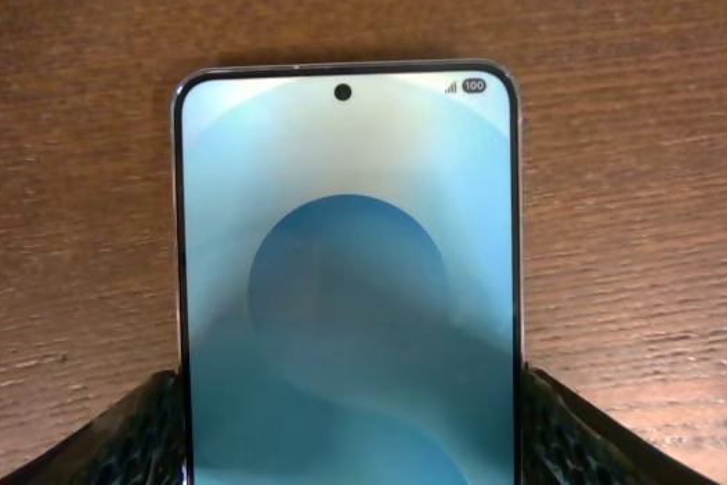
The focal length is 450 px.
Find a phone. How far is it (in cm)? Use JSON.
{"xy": [347, 188], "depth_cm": 9.2}
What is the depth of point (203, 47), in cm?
9.8
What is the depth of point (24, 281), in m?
0.101
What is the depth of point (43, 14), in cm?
9.8
